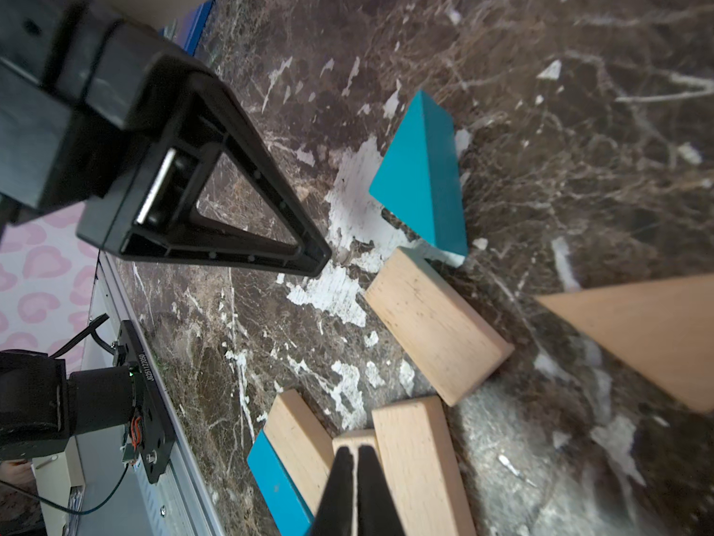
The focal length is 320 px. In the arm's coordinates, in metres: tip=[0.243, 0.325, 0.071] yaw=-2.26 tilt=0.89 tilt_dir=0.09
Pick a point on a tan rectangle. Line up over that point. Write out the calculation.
Tan rectangle: at (437, 323)
Going straight down, the gripper lands at: (426, 429)
Error right in the picture ≈ 0.007 m
Error up in the picture ≈ 0.040 m
Picture right, in the arm's axes = (cos(yaw), sin(yaw)) = (cos(-2.26), sin(-2.26)) = (-0.636, -0.772)
Picture up, in the arm's axes = (-sin(yaw), cos(yaw)) = (0.772, -0.636)
Move = error right * picture right + error up * picture up = 0.007 * (-0.636, -0.772) + 0.040 * (0.772, -0.636) = (0.026, -0.031) m
New position = tip + move = (0.243, 0.325) + (0.026, -0.031) = (0.269, 0.294) m
Length of the move = sqrt(0.026^2 + (-0.031)^2) = 0.040 m
Already lined up (within 0.02 m)? 0.040 >= 0.02, so no
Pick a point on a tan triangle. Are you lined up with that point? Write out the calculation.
Tan triangle: at (688, 332)
Going straight down, the gripper lands at: (426, 429)
Error right in the picture ≈ 0.075 m
Error up in the picture ≈ 0.037 m
Picture right, in the arm's axes = (cos(yaw), sin(yaw)) = (cos(-2.26), sin(-2.26)) = (-0.636, -0.772)
Picture up, in the arm's axes = (-sin(yaw), cos(yaw)) = (0.772, -0.636)
Move = error right * picture right + error up * picture up = 0.075 * (-0.636, -0.772) + 0.037 * (0.772, -0.636) = (-0.019, -0.081) m
New position = tip + move = (0.243, 0.325) + (-0.019, -0.081) = (0.224, 0.244) m
Length of the move = sqrt((-0.019)^2 + (-0.081)^2) = 0.083 m
Lined up (within 0.02 m)? 0.083 >= 0.02, so no
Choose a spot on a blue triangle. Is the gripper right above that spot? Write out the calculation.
Blue triangle: at (422, 179)
Going straight down, the gripper lands at: (426, 429)
Error right in the picture ≈ 0.011 m
Error up in the picture ≈ 0.088 m
Picture right, in the arm's axes = (cos(yaw), sin(yaw)) = (cos(-2.26), sin(-2.26)) = (-0.636, -0.772)
Picture up, in the arm's axes = (-sin(yaw), cos(yaw)) = (0.772, -0.636)
Move = error right * picture right + error up * picture up = 0.011 * (-0.636, -0.772) + 0.088 * (0.772, -0.636) = (0.061, -0.064) m
New position = tip + move = (0.243, 0.325) + (0.061, -0.064) = (0.304, 0.261) m
Length of the move = sqrt(0.061^2 + (-0.064)^2) = 0.088 m
Lined up (within 0.02 m)? 0.088 >= 0.02, so no
